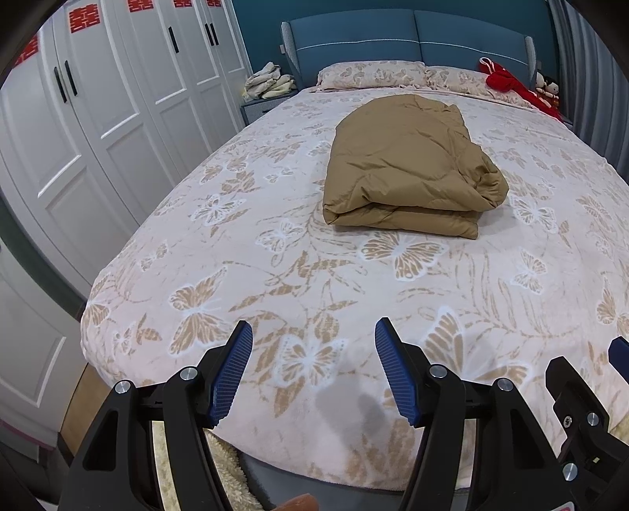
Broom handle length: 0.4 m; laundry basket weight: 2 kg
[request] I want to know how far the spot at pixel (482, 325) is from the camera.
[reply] 0.208 metres.
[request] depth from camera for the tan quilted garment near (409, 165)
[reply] 0.276 metres.
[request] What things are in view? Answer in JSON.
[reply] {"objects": ["bed", "headboard", "pillows", "folded brown quilted item", "white wardrobe", "nightstand", "curtain", "red item", "gripper fingers"]}
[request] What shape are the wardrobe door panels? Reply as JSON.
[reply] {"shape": "rectangular"}
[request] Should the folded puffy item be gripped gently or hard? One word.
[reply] Gently
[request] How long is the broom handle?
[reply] The broom handle is 0.4 m long.
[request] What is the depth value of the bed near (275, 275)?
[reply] 0.307 metres.
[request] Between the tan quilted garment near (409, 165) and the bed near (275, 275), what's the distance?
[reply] 0.221 metres.
